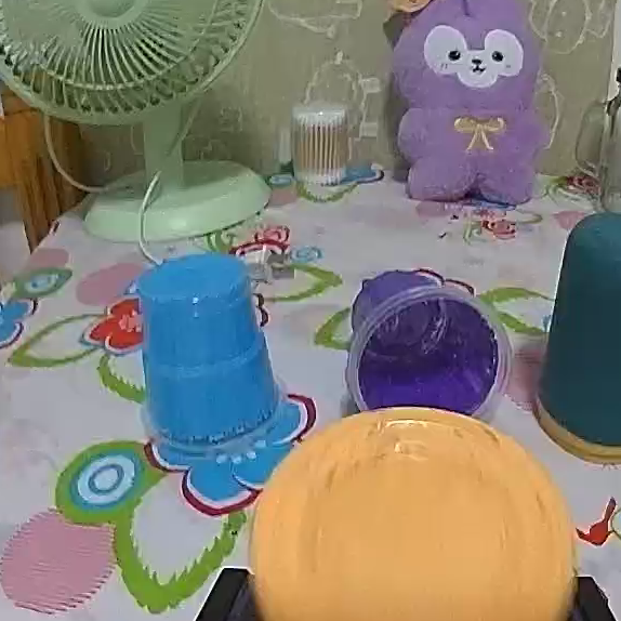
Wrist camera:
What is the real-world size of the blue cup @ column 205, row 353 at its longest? ~9.1 cm.
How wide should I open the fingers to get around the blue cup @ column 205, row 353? ~5.8 cm.
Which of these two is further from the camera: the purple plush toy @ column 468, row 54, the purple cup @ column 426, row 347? The purple plush toy.
